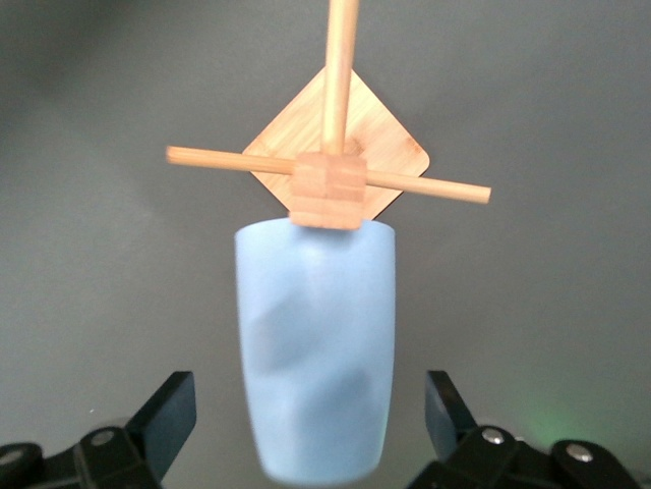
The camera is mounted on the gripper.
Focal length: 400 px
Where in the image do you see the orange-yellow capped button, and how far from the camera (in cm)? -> No orange-yellow capped button visible.
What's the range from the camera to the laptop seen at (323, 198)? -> Laptop not found.
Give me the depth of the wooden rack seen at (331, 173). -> ~14.5 cm.
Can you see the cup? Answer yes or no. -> Yes.
